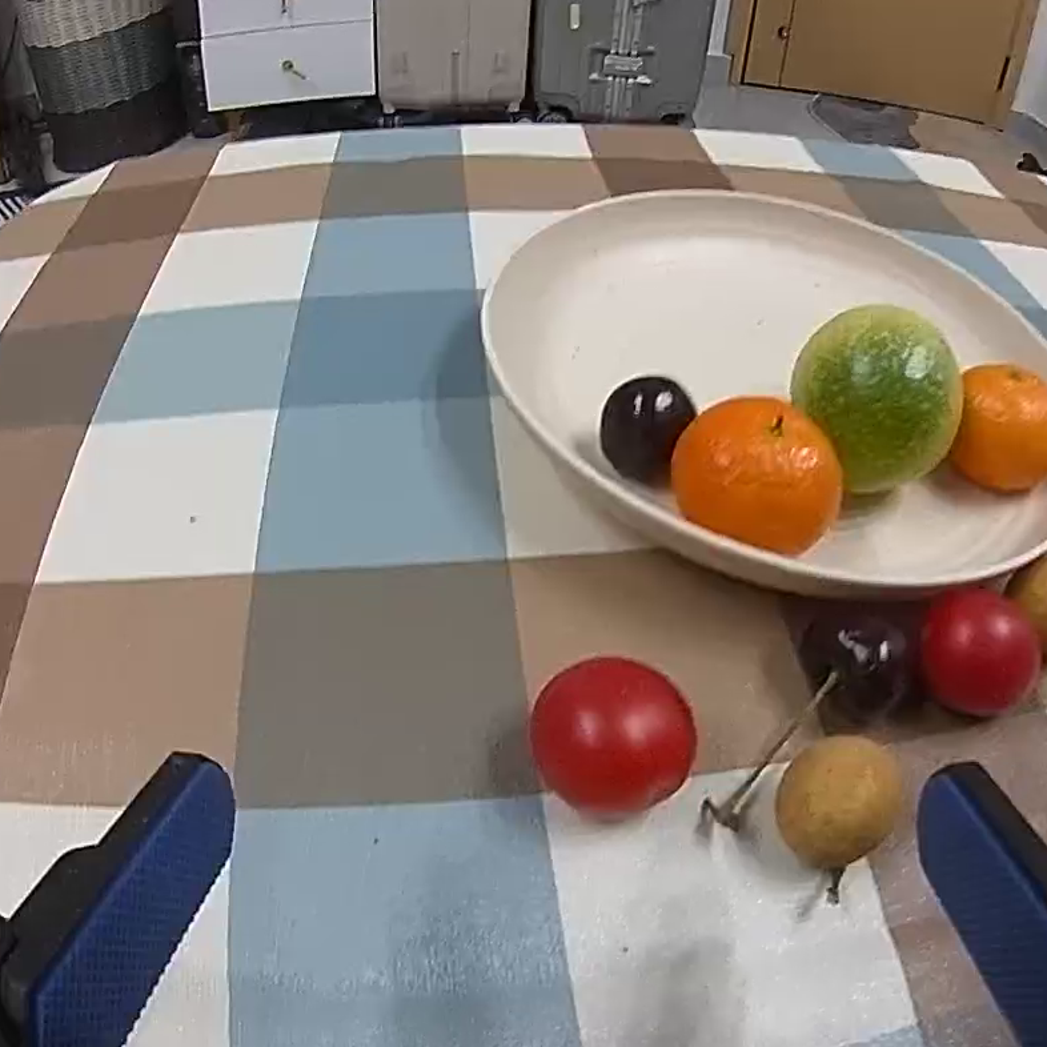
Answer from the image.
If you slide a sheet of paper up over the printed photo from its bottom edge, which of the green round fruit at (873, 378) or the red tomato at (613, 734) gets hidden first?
the red tomato
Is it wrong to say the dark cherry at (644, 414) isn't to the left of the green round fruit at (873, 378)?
yes
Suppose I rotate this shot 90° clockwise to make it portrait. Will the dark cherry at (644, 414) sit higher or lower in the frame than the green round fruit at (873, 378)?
higher
